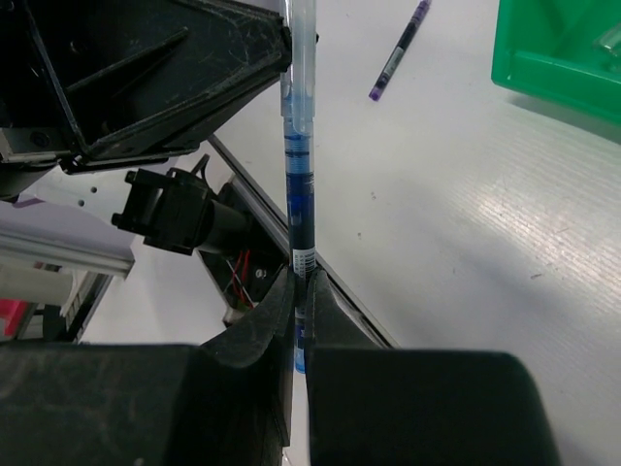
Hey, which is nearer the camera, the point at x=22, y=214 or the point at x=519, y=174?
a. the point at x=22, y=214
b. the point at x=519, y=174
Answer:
b
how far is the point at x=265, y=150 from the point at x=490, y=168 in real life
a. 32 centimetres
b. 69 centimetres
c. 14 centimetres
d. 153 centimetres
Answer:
a
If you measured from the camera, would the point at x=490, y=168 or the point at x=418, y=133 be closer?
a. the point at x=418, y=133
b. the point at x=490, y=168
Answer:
b
